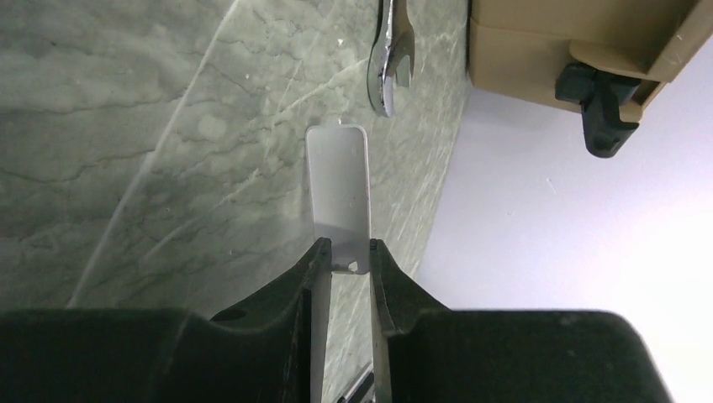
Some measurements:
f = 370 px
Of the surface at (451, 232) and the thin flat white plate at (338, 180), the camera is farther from the surface at (451, 232).
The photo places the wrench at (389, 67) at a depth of 18.6 cm.
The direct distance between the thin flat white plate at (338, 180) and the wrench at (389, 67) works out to 7.7 cm.
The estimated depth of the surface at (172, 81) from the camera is 8.6 cm.
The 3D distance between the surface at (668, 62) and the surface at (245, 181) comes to 31.8 cm.
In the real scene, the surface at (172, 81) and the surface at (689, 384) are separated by 62.0 cm, point to point.
